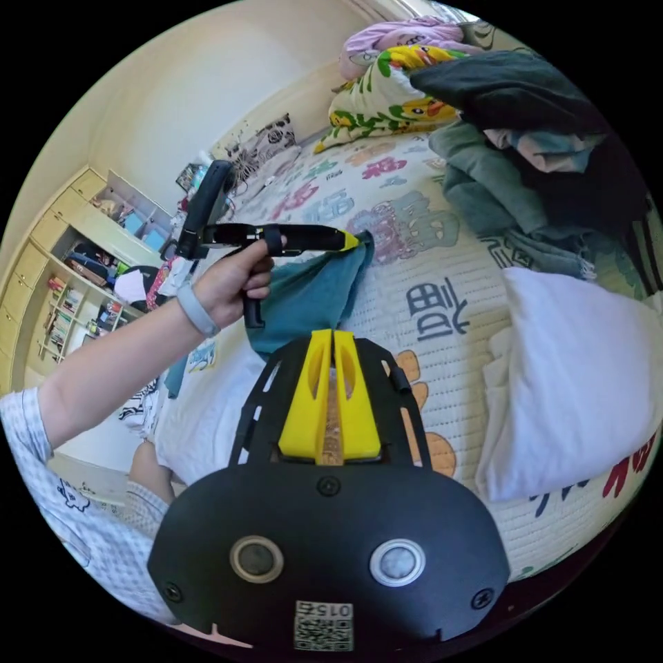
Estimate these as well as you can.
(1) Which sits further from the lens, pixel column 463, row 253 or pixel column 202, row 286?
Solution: Pixel column 463, row 253.
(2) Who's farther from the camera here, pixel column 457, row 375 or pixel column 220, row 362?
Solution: Pixel column 220, row 362.
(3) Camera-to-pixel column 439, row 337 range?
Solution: About 7.5 inches.
